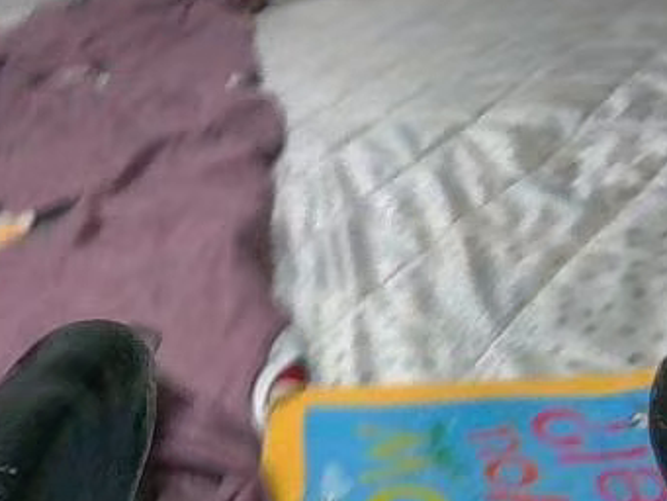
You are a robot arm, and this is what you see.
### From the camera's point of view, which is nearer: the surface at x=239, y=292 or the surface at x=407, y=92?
the surface at x=239, y=292

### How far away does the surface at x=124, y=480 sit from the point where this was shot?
0.089 m

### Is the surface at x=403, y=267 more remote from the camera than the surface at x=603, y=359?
yes

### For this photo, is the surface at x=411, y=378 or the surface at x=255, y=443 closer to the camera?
the surface at x=255, y=443

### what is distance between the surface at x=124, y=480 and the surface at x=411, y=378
0.321 m

